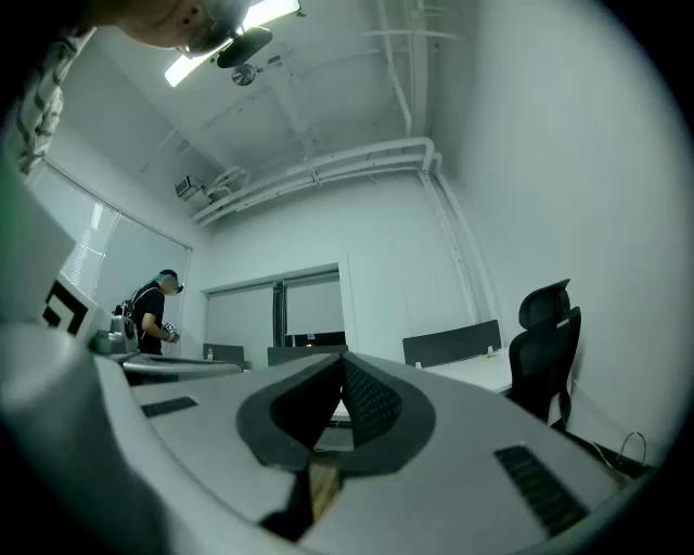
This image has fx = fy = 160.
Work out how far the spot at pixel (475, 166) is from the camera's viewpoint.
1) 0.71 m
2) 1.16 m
2)
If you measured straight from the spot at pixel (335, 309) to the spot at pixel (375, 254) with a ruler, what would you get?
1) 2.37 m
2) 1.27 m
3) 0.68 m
3)
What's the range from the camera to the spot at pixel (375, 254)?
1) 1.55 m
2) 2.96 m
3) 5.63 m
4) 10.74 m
1)
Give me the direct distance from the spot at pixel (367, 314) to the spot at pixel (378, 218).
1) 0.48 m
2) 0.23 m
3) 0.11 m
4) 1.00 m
4)
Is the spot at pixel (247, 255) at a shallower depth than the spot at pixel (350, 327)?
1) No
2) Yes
1)
